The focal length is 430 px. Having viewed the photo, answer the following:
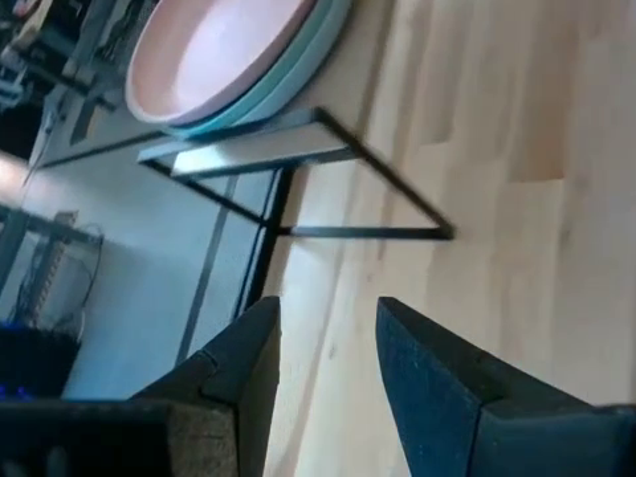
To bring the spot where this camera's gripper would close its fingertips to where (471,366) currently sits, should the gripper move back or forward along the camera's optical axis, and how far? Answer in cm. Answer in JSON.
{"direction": "back", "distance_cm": 3.9}

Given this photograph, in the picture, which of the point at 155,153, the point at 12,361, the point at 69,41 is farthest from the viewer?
the point at 69,41

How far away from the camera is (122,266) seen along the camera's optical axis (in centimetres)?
257.1

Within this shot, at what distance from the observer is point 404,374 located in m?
0.09

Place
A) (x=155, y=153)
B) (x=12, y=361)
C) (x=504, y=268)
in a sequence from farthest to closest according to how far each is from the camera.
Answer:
(x=12, y=361)
(x=155, y=153)
(x=504, y=268)

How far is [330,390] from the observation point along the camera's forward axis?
37.3 cm

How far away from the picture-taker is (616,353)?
10.32 inches

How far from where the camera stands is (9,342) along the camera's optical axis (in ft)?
7.77

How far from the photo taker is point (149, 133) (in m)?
3.00

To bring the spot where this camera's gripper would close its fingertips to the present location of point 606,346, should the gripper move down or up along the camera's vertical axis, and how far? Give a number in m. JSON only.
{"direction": "down", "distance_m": 0.045}

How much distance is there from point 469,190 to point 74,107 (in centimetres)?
479.6

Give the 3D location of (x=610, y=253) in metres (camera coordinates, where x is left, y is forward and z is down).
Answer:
(-0.186, 0.282, 0.010)

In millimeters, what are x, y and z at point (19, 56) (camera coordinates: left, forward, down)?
(2332, 3200, -1424)

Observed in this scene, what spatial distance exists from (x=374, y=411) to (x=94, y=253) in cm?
303.2

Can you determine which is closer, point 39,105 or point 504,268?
point 504,268

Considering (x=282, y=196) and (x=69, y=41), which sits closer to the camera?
(x=282, y=196)

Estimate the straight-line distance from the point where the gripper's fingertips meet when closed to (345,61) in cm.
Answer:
20.8

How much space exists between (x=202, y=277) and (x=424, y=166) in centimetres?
176.6

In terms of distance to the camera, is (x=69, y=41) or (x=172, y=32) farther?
(x=69, y=41)

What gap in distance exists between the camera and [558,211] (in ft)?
1.02

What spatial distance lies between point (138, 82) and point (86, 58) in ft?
11.67

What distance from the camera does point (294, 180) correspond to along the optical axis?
49.6 cm

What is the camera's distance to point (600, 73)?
1.066 feet

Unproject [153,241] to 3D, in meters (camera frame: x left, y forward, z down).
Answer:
(0.960, 2.441, 0.019)

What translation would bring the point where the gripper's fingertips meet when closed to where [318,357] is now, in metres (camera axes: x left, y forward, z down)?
(0.004, 0.283, 0.089)

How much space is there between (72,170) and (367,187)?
4.12m

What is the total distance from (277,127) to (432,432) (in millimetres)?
207
